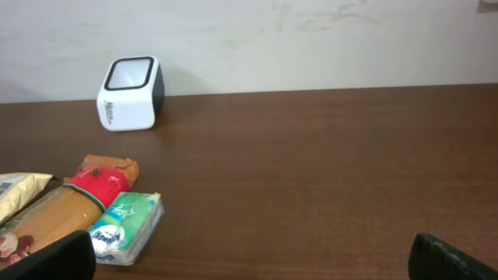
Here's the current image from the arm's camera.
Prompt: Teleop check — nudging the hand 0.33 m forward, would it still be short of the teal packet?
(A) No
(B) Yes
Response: A

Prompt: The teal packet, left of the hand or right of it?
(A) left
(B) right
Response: A

